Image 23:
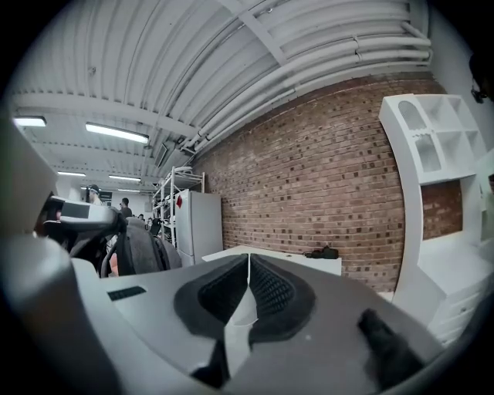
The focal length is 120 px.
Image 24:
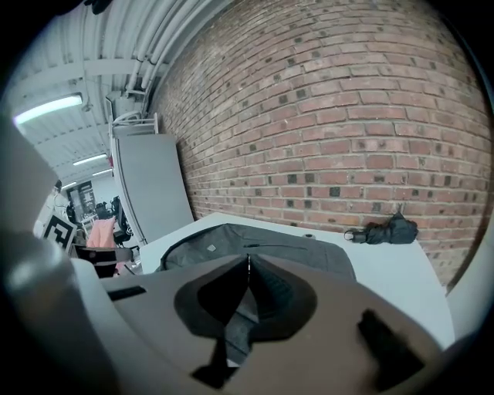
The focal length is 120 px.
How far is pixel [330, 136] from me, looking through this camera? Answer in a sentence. Pixel [330, 136] appears at a camera distance of 0.36 m.
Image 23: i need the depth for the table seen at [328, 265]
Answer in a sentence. The camera is separated from the table seen at [328, 265] by 0.72 m.
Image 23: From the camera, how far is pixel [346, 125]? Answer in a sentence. The distance between the lens and pixel [346, 125] is 0.81 m.
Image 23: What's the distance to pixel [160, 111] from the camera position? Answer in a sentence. The camera is separated from pixel [160, 111] by 1.33 m.
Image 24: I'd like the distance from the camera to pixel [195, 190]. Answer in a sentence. Pixel [195, 190] lies at roughly 1.04 m from the camera.
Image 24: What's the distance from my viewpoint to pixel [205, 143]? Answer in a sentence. From the lens, pixel [205, 143] is about 0.77 m away.
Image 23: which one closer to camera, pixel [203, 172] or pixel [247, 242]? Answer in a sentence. Depth-wise, of pixel [203, 172] and pixel [247, 242], the nearer is pixel [247, 242].
